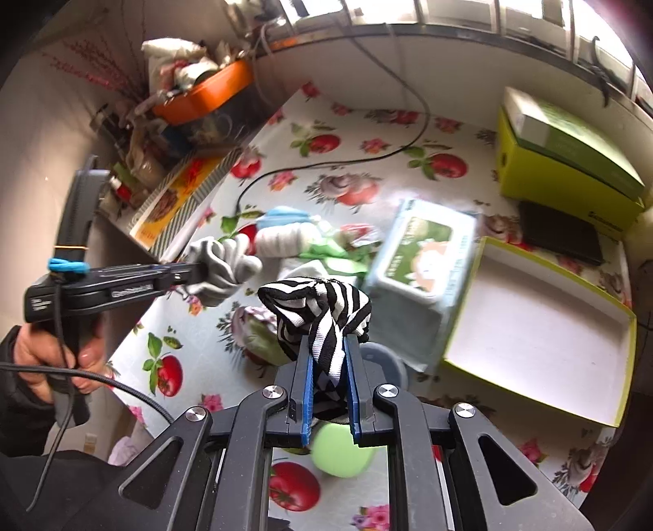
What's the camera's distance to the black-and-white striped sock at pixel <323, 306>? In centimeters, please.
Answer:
12.0 cm
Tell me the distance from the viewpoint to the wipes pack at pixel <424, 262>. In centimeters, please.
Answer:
21.9 cm
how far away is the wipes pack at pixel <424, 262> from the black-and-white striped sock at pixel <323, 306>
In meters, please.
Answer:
0.139 m
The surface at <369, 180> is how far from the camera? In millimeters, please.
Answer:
378 mm
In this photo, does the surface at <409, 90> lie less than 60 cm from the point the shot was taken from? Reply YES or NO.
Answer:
YES
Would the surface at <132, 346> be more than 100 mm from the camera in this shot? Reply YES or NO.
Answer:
YES
